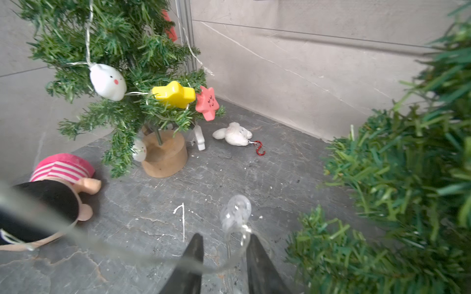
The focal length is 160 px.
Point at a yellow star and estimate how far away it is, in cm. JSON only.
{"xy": [174, 94], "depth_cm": 21.7}
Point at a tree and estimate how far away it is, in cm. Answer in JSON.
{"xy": [131, 44], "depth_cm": 20.2}
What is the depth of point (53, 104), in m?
0.428
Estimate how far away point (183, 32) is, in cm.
61.0
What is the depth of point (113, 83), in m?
0.196
